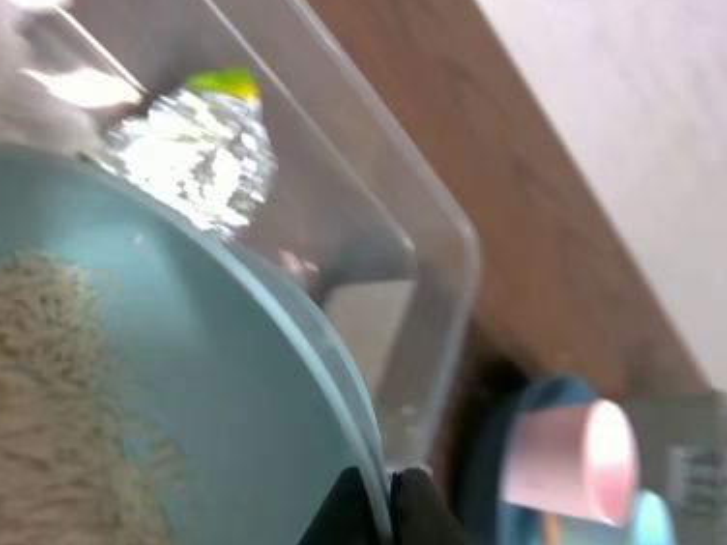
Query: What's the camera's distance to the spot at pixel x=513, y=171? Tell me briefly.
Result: The depth is 56.2 cm.
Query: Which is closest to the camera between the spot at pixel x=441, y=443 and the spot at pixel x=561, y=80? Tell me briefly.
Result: The spot at pixel x=441, y=443 is the nearer one.
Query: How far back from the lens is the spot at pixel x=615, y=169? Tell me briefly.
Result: Maybe 65.6 cm.
